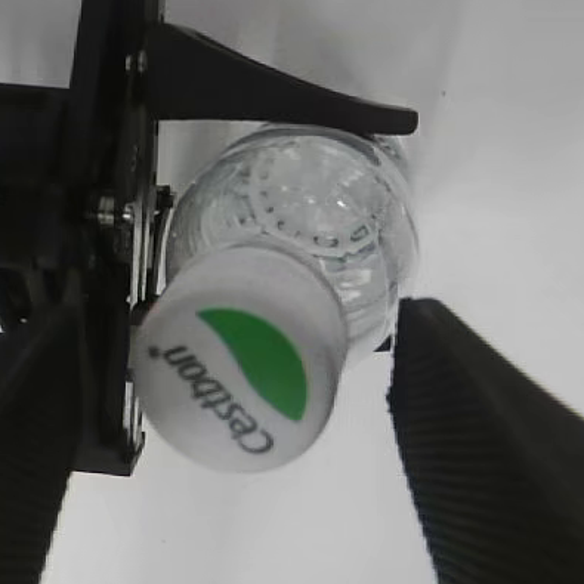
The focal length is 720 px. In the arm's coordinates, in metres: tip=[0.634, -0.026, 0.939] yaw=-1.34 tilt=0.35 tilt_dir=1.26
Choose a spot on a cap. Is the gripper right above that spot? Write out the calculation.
Cap: at (240, 377)
Spot straight below the gripper: (239, 356)
Error right in the picture ~ 0.004 m
Error up in the picture ~ 0.005 m (measured in the arm's xy plane; from this camera angle, the point appears below the landing spot)
Picture right, in the arm's axes = (cos(yaw), sin(yaw)) = (cos(-1.34), sin(-1.34)) = (0.229, -0.973)
Picture up, in the arm's axes = (-sin(yaw), cos(yaw)) = (0.973, 0.229)
Move = error right * picture right + error up * picture up = 0.004 * (0.229, -0.973) + 0.005 * (0.973, 0.229) = (0.006, -0.003) m
Target = tip + move = (0.634, -0.026) + (0.006, -0.003) = (0.640, -0.029) m
Distance to move = sqrt(0.006**2 + (-0.003)**2) = 0.007 m
Lined up (within 0.02 m)? 0.007 < 0.02, so yes
